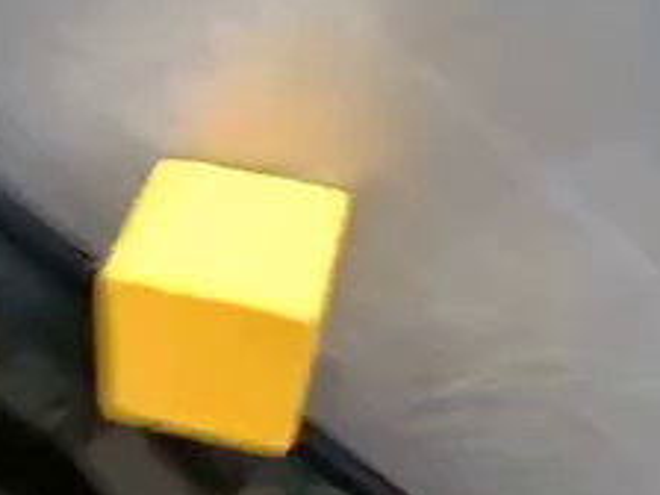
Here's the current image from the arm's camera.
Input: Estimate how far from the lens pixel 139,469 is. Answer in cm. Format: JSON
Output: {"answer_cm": 15.7}
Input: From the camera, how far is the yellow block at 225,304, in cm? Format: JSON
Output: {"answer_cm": 13.0}
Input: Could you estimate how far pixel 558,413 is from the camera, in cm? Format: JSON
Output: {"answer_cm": 18.0}
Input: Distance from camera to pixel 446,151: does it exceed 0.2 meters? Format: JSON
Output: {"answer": false}
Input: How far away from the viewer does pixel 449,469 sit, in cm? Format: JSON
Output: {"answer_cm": 19.4}
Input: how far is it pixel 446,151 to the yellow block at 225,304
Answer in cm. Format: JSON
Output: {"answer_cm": 4.2}
